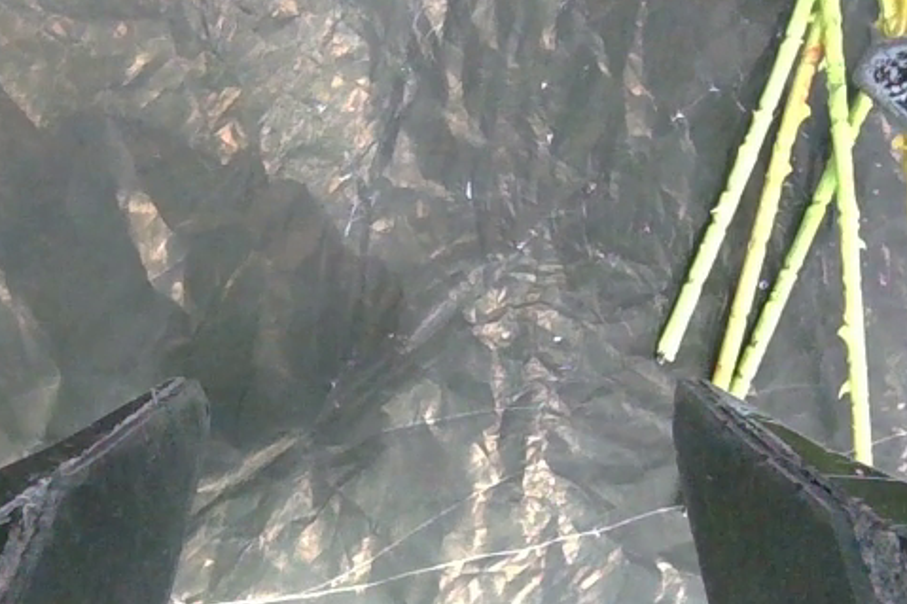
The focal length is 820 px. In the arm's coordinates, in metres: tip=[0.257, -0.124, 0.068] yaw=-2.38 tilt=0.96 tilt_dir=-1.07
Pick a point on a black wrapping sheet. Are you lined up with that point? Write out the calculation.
Black wrapping sheet: at (258, 114)
Spot straight below the gripper: (356, 382)
Offset right in the picture ≈ -0.026 m
Offset up in the picture ≈ 0.063 m
Picture right, in the arm's axes = (cos(yaw), sin(yaw)) = (cos(-2.38), sin(-2.38)) = (-0.724, -0.690)
Picture up, in the arm's axes = (-sin(yaw), cos(yaw)) = (0.690, -0.724)
Move = offset right * picture right + offset up * picture up = -0.026 * (-0.724, -0.690) + 0.063 * (0.690, -0.724) = (0.062, -0.028) m
New position = tip + move = (0.257, -0.124) + (0.062, -0.028) = (0.319, -0.152) m
Distance to move = sqrt(0.062^2 + (-0.028)^2) = 0.068 m
Lined up (within 0.02 m)? 0.068 >= 0.02, so no
